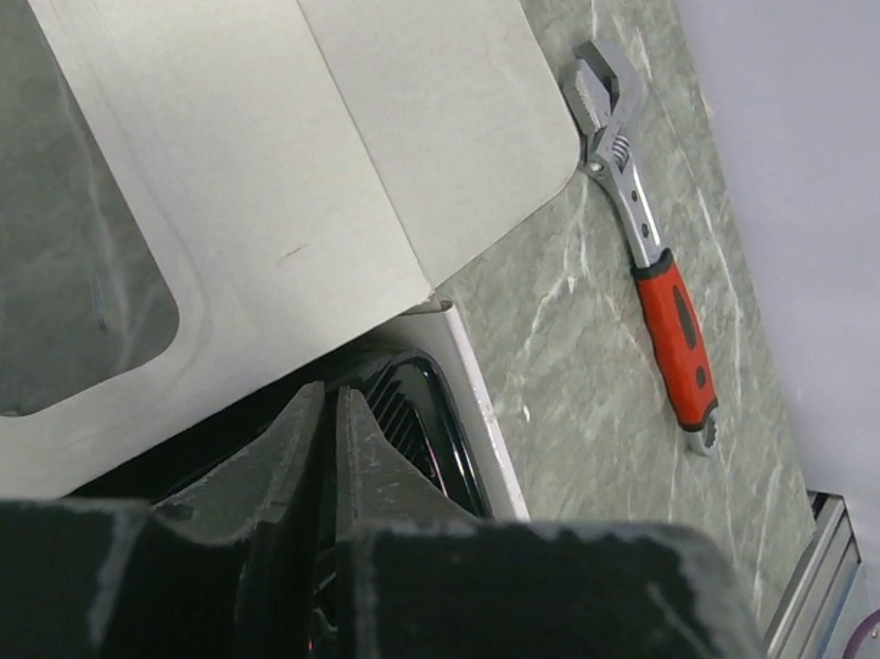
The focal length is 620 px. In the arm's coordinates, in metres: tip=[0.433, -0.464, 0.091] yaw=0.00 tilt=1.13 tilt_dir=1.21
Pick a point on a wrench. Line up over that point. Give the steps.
Wrench: at (602, 85)
Where the gripper would land: (214, 399)
Offset right in the image ≈ 0.194 m
Offset up in the image ≈ 0.163 m
Image right, in the arm's axes = (cos(yaw), sin(yaw)) = (cos(0.00), sin(0.00)) = (1.000, 0.000)
Image up, in the arm's axes = (-sin(yaw), cos(yaw)) = (0.000, 1.000)
Move = offset right · image right + offset up · image up = 0.194 · (1.000, 0.000) + 0.163 · (0.000, 1.000) = (0.194, 0.163) m
New position = tip + move = (0.433, -0.464) + (0.194, 0.163) = (0.627, -0.301) m
Distance to move = √(0.194² + 0.163²) = 0.253 m
Lined up before the move (within 0.02 m)? 0.253 ≥ 0.02, so no
